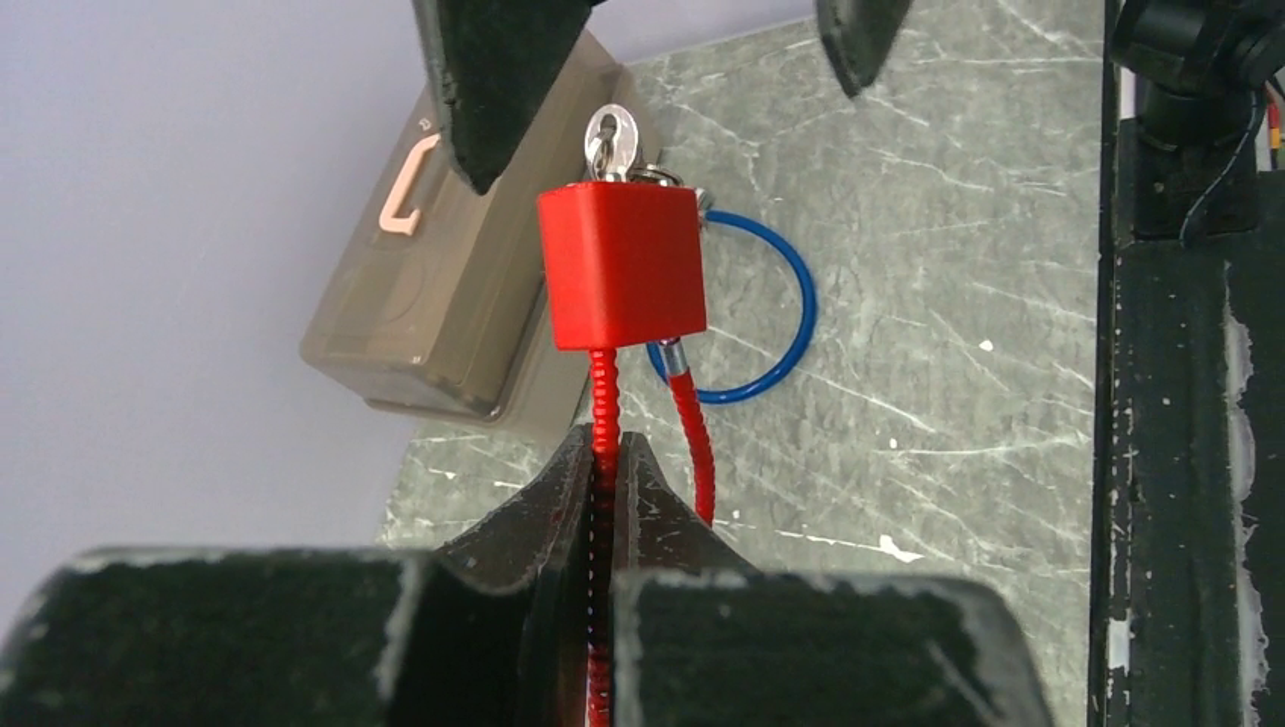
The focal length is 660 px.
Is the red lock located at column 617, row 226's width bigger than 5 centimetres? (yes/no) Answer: No.
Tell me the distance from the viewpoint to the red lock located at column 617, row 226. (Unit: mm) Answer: 119
